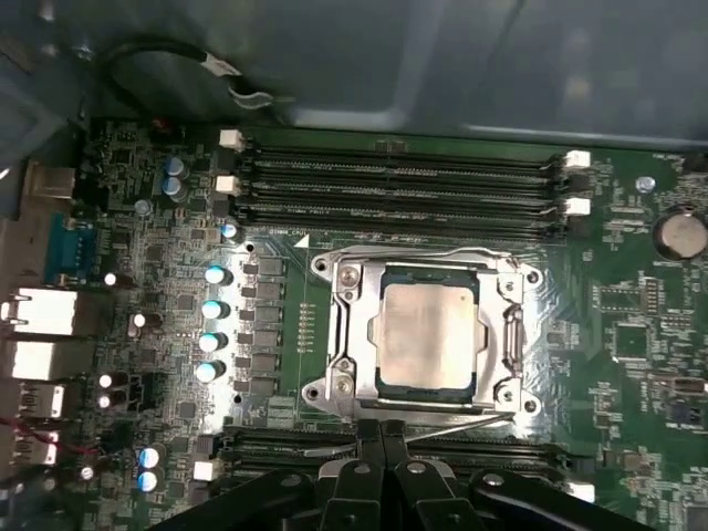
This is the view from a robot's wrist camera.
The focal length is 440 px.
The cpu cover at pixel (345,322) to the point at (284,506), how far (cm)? 9.5 cm
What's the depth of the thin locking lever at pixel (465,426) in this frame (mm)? 186 mm
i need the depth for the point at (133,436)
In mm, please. 185 mm
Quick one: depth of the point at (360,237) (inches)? 7.7 in
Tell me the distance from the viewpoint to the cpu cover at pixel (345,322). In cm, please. 18.7 cm
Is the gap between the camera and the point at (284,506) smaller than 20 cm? yes
